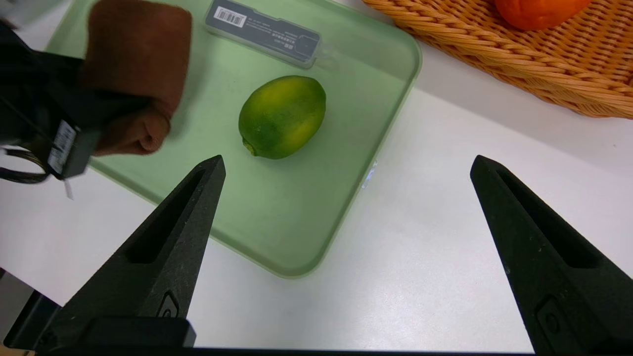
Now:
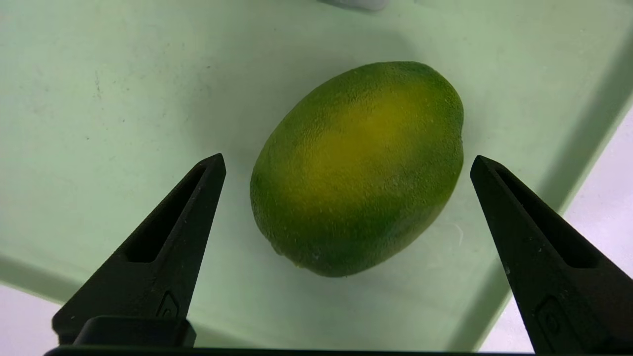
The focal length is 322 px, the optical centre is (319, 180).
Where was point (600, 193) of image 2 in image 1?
[400, 157]
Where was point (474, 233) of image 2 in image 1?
[342, 171]
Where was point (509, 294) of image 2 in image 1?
[357, 204]
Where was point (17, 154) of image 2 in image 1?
hidden
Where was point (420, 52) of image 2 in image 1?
[323, 87]
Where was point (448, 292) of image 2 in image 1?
[328, 204]
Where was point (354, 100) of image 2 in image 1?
[283, 79]
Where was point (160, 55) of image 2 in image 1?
[215, 74]
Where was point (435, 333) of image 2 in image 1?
[320, 230]
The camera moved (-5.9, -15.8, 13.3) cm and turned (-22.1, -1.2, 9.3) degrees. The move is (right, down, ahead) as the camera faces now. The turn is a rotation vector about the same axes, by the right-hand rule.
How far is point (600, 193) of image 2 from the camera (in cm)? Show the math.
In image 1: (400, 157)
Lens distortion: small
Corrected for the turn = (400, 157) rotated by (22.1, 1.2, -9.3) degrees = (401, 6)
Parallax in x = 401 − 600 = -199 px
Pixels from centre = 401 − 319 = 82 px
Depth = (focal length × move right − pixels from centre × move ahead) ÷ parallax = (322 × (-5.9) − 82 × 13.3) ÷ (-199) = (-1899.8 − 1090.6) ÷ (-199) = -2990.4 ÷ (-199) = 15.0 cm
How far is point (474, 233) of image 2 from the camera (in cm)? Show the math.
In image 1: (342, 171)
Lens distortion: small
Corrected for the turn = (342, 171) rotated by (22.1, 1.2, -9.3) degrees = (339, 34)
Parallax in y = 34 − 233 = -199 px
Pixels from centre = 34 − 180 = -146 px
Depth = (focal length × move down − pixels from centre × move ahead) ÷ parallax = (322 × (-15.8) − (-146) × 13.3) ÷ (-199) = (-5087.6 − (-1941.8)) ÷ (-199) = -3145.8 ÷ (-199) = 15.8 cm
